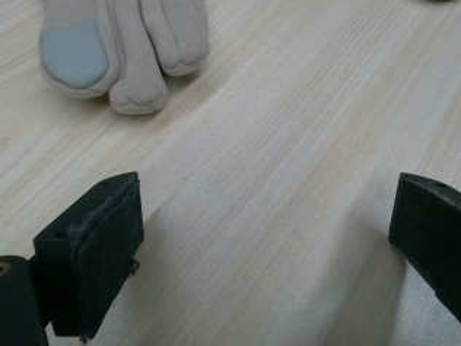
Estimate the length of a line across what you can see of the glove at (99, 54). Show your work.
Real span ≈ 6.0 cm
Edge pixels: (40, 54), (206, 54)
Apparent span = 206 − 40 = 166 px
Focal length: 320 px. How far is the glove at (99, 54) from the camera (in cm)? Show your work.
Depth = focal length × real span ÷ apparent span = 320 × 6.0 ÷ 166 = 11.6 cm
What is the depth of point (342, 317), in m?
0.093
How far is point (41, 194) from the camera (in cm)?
11.0
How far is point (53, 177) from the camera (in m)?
0.113
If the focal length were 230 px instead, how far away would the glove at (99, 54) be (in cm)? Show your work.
Depth = focal length × real span ÷ apparent span = 230 × 6.0 ÷ 166 = 8.3 cm
